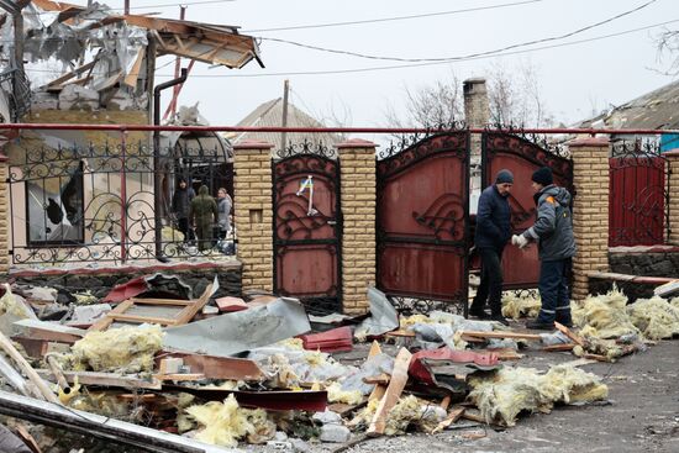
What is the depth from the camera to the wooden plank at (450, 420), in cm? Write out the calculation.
Edges: (433, 433), (461, 406)
Physical size parallel to the image plane ≈ 28.0 cm
Size in pixels = sqrt((461 - 433)^2 + (433 - 406)^2) = 39 px
Focal length ≈ 940 px
Depth = focal length * physical size / size in pixels = 940 * 28.0 / 39 = 674.9 cm
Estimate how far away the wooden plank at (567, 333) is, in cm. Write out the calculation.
Edges: (555, 322), (584, 345)
Physical size parallel to the image plane ≈ 36.9 cm
Size in pixels = sqrt((584 - 555)^2 + (345 - 322)^2) = 37 px
Depth = focal length * physical size / size in pixels = 940 * 36.9 / 37 = 937.5 cm
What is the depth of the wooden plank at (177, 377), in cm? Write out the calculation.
Edges: (157, 377), (204, 377)
Physical size parallel to the image plane ≈ 34.3 cm
Size in pixels = 204 - 157 = 47 px
Depth = focal length * physical size / size in pixels = 940 * 34.3 / 47 = 686.0 cm
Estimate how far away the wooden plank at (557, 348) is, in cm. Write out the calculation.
Edges: (542, 349), (576, 345)
Physical size parallel to the image plane ≈ 33.7 cm
Size in pixels = sqrt((576 - 542)^2 + (349 - 345)^2) = 34 px
Depth = focal length * physical size / size in pixels = 940 * 33.7 / 34 = 931.7 cm
